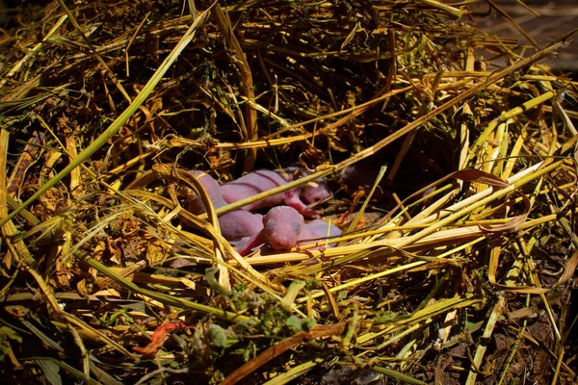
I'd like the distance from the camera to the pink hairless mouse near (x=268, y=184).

It's about 8.9 inches away.

